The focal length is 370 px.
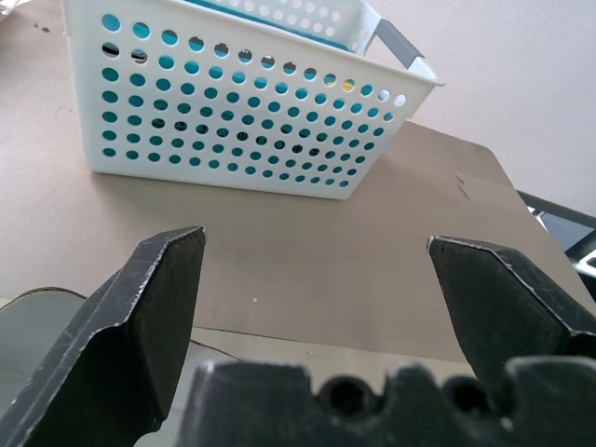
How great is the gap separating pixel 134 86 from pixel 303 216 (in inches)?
4.60

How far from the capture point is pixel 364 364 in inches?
6.88

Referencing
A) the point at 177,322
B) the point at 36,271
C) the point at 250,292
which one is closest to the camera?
the point at 177,322

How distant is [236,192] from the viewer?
22.1 centimetres

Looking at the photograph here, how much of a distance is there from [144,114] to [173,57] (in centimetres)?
3.1

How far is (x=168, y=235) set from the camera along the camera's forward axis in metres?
0.09

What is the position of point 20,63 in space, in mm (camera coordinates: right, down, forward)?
(-167, -97, 222)

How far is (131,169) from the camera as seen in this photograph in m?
0.19

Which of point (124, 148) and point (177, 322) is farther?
point (124, 148)

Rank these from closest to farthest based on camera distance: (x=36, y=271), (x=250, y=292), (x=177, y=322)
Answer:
(x=177, y=322) < (x=36, y=271) < (x=250, y=292)

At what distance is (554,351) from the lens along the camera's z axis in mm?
61

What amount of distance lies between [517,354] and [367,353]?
118 mm

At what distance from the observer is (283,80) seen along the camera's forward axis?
175 millimetres

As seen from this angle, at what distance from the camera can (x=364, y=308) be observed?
198 mm

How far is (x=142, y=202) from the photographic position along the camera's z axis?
189 mm

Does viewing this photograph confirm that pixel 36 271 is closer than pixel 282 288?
Yes

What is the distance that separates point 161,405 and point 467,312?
0.07m

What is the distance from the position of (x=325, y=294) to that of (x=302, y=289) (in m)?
0.01

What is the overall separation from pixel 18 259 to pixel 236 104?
4.50 inches

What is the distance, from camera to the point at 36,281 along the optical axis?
0.467ft

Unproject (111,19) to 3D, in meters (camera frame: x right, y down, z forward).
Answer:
(-0.070, -0.078, 0.139)

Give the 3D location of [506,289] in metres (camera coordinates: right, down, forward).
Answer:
(0.042, 0.013, 0.072)
